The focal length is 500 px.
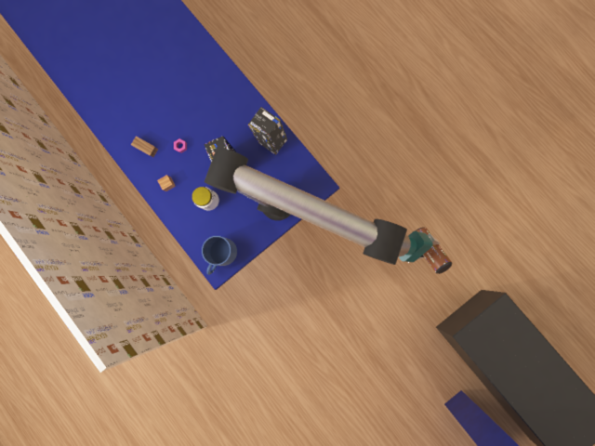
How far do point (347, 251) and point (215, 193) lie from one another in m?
0.966

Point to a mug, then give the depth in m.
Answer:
[218, 252], 1.630 m

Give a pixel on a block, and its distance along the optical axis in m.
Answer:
(144, 147), 1.656 m

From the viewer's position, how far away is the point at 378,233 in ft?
3.901

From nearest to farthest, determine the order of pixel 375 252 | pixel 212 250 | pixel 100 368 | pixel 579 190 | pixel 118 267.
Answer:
pixel 375 252 < pixel 100 368 < pixel 212 250 < pixel 118 267 < pixel 579 190

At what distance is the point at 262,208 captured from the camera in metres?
1.499

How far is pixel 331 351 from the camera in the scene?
7.757 feet

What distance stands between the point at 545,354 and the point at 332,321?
0.913m

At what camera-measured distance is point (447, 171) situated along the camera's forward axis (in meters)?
2.404

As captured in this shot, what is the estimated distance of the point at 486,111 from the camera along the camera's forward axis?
241.7cm

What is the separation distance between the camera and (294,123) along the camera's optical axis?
249.0 centimetres

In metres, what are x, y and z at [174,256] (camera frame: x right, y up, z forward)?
(-0.613, -0.169, 2.473)

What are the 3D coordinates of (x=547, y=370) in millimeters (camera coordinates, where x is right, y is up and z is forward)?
(977, -577, 1944)

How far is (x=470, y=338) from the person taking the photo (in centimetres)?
197.9

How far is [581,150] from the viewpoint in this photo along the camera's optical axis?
7.749ft

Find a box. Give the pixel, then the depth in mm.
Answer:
(268,130), 1443 mm

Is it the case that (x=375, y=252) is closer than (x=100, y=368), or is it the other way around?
(x=375, y=252)

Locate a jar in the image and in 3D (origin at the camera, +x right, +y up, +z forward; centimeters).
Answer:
(204,198), at (-28.9, 7.7, 155.4)

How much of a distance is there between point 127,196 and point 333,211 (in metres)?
1.634

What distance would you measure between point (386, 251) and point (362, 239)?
6.4cm

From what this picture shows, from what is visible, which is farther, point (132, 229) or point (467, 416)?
point (132, 229)
